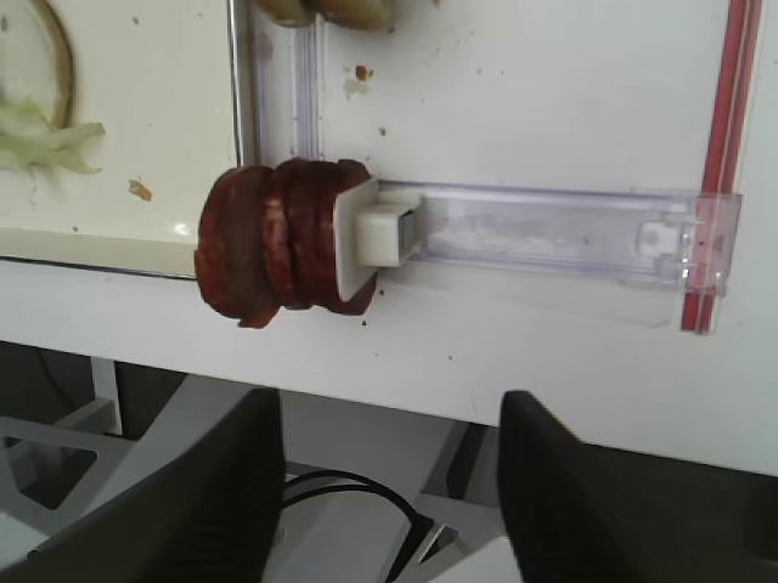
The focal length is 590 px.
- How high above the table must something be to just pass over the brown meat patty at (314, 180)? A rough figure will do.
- Roughly 0.06 m
